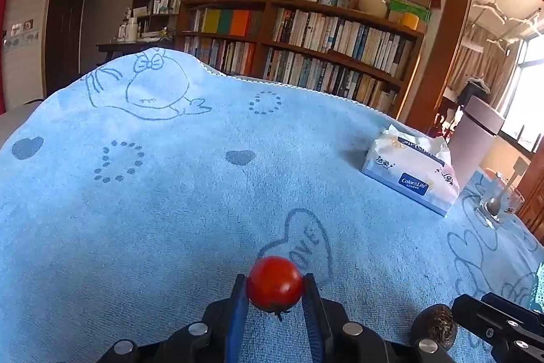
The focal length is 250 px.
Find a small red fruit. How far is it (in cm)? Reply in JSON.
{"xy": [274, 287], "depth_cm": 10.8}
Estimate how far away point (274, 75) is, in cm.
126.5
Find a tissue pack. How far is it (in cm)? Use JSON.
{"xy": [414, 165], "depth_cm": 25.7}
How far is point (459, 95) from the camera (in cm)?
316.5
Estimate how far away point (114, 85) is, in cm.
23.1
